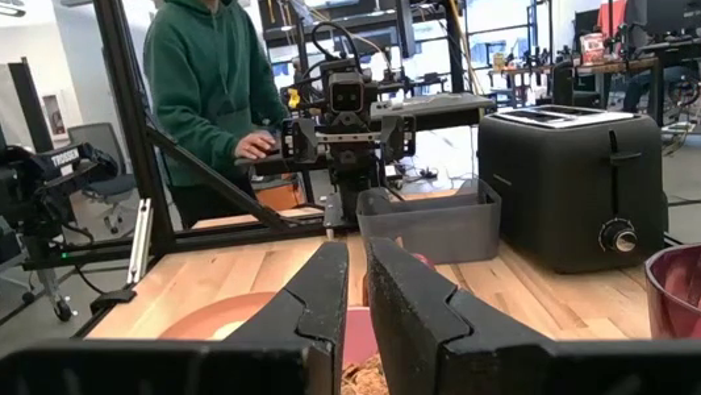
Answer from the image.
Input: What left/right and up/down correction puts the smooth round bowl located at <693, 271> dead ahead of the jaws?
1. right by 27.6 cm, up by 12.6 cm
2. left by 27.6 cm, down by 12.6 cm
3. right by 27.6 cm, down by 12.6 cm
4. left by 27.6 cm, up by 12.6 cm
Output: 3. right by 27.6 cm, down by 12.6 cm
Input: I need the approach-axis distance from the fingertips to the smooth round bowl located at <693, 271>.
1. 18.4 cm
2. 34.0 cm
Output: 1. 18.4 cm
